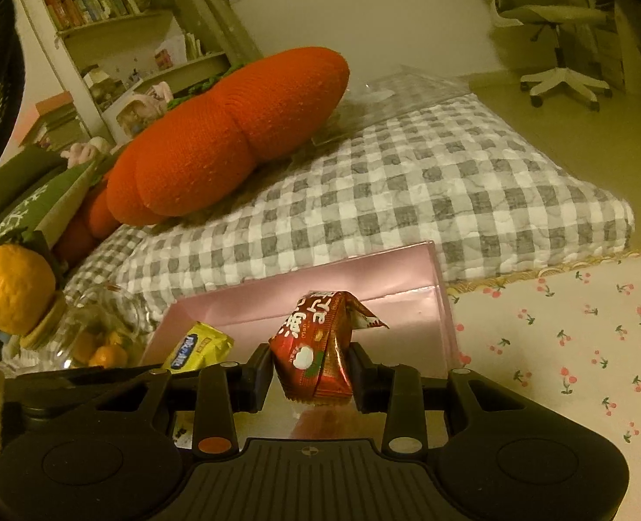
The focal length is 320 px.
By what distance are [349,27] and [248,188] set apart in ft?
5.937

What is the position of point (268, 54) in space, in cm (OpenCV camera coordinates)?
(-32.4, -133.4, 177.4)

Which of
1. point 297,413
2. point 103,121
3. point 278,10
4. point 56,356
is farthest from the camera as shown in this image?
point 278,10

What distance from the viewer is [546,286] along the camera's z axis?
0.668 ft

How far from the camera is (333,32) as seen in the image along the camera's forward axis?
1.617 meters

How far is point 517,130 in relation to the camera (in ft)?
3.619

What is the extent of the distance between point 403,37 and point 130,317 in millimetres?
1992

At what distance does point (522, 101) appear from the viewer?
4.252ft

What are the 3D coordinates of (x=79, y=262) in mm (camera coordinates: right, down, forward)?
(-493, -1, 535)

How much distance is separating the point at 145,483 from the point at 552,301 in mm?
251

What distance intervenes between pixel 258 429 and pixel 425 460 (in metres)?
0.189

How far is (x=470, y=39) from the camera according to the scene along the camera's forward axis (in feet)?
4.760

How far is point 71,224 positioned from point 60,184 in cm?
8.7

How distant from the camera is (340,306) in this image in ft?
0.445

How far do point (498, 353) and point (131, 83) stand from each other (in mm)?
1892

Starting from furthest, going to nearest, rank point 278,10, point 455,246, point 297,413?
point 278,10, point 455,246, point 297,413

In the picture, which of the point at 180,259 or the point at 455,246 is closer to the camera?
the point at 455,246

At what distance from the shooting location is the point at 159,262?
13.40 inches

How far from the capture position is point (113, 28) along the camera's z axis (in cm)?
116.4

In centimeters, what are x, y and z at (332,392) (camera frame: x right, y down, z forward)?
(0.5, 5.0, 11.7)

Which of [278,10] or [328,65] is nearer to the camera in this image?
[328,65]

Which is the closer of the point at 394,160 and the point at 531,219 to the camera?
the point at 531,219

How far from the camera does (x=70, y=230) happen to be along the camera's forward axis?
520mm
